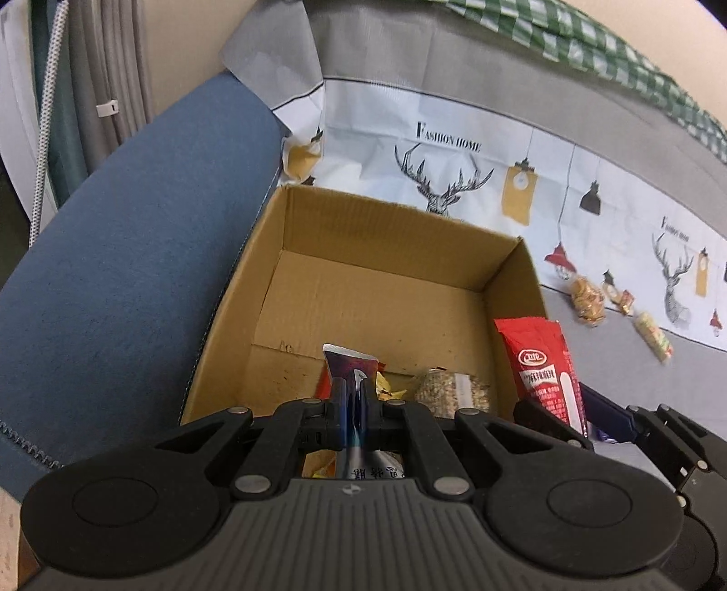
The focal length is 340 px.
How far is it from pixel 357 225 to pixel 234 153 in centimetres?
16.5

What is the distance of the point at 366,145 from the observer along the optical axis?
1.717ft

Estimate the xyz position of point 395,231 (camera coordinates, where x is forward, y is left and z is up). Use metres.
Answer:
(0.353, -0.043, 0.077)

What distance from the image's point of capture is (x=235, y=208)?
1.071 ft

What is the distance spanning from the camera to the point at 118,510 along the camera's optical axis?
4.2 centimetres

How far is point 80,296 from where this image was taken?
182mm

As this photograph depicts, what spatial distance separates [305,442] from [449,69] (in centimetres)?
57.6

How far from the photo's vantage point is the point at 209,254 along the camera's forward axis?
0.923 ft

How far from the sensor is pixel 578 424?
149mm

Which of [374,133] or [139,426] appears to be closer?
[139,426]

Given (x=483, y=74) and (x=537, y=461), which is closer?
(x=537, y=461)

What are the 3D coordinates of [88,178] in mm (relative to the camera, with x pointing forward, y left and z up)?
(244, 266, 125)

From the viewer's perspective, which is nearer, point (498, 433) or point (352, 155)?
point (498, 433)

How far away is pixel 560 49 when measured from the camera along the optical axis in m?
0.371

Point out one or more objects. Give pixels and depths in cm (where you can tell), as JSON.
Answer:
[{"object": "purple packet", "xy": [349, 368]}, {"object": "blue cushion", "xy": [136, 255], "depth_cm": 22.2}]

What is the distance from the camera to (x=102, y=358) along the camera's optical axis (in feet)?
0.577

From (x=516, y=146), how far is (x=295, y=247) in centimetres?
42.9

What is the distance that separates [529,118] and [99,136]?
2.758 ft
